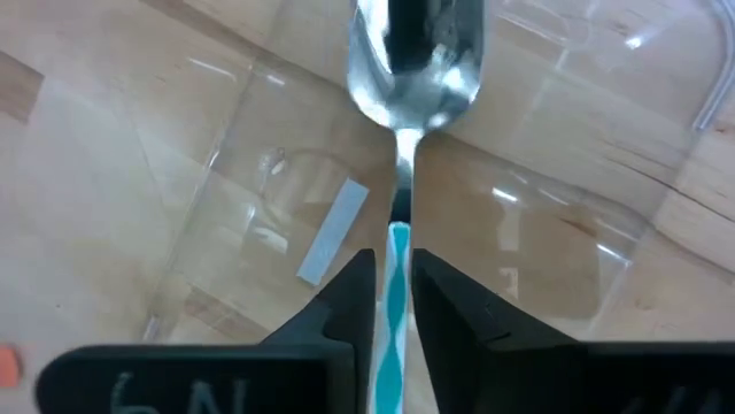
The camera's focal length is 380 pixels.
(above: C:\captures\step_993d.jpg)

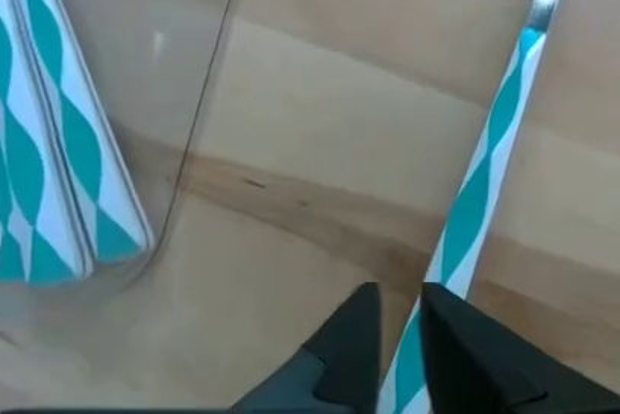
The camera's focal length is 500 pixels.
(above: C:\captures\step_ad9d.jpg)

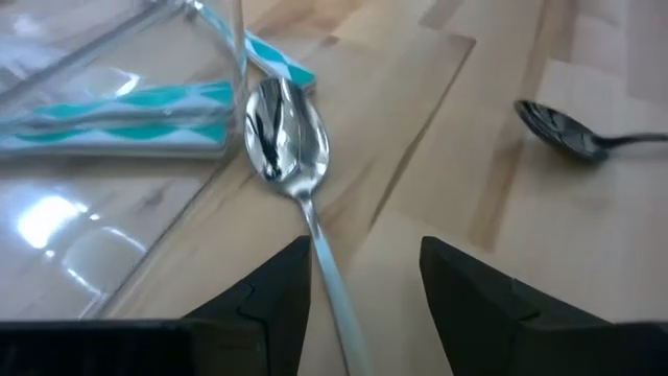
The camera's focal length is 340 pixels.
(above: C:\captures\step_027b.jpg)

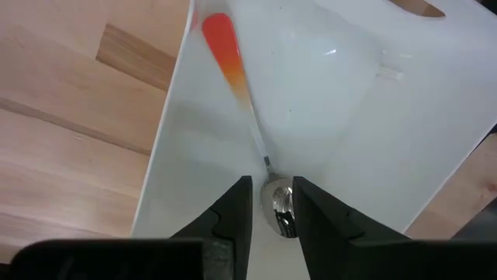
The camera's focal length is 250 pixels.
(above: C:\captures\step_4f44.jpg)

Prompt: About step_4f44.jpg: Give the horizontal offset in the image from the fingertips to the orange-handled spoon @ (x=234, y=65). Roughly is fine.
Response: Left by 2 cm

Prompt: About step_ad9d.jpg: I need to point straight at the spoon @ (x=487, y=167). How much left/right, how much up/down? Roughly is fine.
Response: Right by 2 cm; up by 2 cm

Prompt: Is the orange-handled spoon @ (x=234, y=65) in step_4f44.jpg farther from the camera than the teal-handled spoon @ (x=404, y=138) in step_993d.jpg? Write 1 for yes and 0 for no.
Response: 1

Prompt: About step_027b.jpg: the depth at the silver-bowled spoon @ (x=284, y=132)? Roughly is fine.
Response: Roughly 14 cm

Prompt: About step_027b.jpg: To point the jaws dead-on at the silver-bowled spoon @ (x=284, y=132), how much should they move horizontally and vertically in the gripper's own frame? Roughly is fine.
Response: Left by 3 cm; up by 3 cm

